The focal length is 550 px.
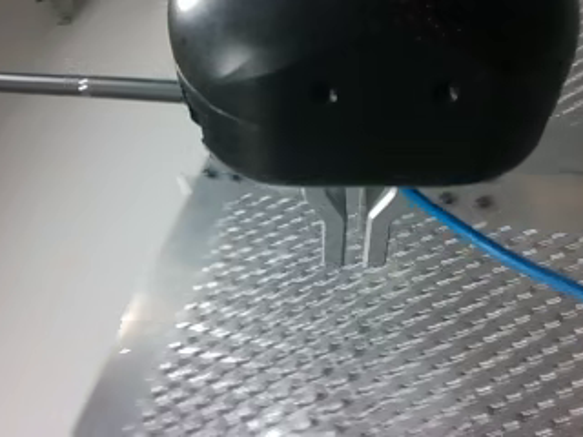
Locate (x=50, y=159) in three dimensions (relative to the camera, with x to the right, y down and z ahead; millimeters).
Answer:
(-751, -184, 1766)

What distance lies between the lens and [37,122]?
6.233 ft

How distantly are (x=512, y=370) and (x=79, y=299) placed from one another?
1.235m

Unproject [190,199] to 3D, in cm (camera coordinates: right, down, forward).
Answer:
(-10.2, -1.9, 56.5)

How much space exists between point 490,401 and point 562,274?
0.378 ft

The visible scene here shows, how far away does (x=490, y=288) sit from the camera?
0.424 meters

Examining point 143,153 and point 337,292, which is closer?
point 337,292

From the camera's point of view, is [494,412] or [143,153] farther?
[143,153]

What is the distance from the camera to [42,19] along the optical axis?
2296 mm

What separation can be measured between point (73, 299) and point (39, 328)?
104 mm

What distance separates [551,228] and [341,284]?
0.175 meters

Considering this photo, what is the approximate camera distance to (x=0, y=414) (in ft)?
4.192

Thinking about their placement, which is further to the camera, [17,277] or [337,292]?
[17,277]

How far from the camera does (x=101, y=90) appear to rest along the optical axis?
76.1 cm

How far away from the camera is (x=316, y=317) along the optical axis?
0.450 m

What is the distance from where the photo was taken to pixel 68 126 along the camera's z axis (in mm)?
1849

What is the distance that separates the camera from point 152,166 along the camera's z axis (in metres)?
1.632

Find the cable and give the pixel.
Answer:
(545, 277)
